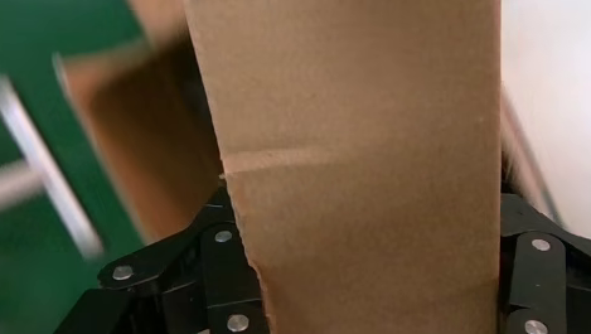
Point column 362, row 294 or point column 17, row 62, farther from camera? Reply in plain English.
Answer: In this photo, of point column 362, row 294 and point column 17, row 62, the more distant one is point column 17, row 62.
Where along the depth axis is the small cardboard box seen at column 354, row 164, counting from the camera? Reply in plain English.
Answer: From where the picture was taken, the small cardboard box seen at column 354, row 164 is about 104 mm away.
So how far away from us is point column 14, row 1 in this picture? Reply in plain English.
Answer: Along the camera's viewing axis, point column 14, row 1 is 568 mm out.
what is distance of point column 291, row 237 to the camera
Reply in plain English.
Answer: Judging by eye, point column 291, row 237 is 112 mm from the camera.
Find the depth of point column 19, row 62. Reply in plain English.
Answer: Point column 19, row 62 has a depth from the camera of 597 mm.
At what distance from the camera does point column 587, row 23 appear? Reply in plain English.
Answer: Measured from the camera, point column 587, row 23 is 461 mm away.
